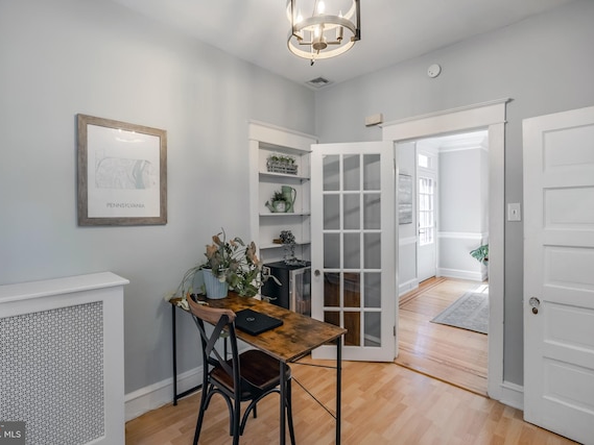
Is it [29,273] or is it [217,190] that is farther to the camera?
[217,190]

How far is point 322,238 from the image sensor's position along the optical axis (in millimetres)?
2981

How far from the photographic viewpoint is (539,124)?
6.71 feet

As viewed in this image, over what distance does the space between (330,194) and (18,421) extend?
2594 mm

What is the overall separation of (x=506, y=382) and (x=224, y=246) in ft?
7.67

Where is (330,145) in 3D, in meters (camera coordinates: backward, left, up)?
(-2.97, -0.32, 0.75)

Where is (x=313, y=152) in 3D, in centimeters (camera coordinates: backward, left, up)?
(-300, -16, 69)

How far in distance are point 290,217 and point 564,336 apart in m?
2.37

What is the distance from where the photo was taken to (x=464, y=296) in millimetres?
5077

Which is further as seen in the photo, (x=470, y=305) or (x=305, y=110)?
(x=470, y=305)

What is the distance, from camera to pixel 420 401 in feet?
7.59

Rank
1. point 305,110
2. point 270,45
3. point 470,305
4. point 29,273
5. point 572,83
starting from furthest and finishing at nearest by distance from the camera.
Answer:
point 470,305 → point 305,110 → point 270,45 → point 572,83 → point 29,273

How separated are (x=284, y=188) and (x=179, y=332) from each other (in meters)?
1.68

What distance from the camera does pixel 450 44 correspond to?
2533 millimetres

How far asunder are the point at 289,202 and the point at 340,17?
1993mm

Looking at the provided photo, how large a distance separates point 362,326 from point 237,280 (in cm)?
148

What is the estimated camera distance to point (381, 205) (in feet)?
9.50

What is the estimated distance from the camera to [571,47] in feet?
6.76

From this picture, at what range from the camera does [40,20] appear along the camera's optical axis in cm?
168

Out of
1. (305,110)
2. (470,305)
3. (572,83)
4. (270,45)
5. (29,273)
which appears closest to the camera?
(29,273)

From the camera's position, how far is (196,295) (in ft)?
7.21

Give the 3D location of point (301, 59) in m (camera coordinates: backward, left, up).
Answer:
(-2.76, -0.03, 1.48)
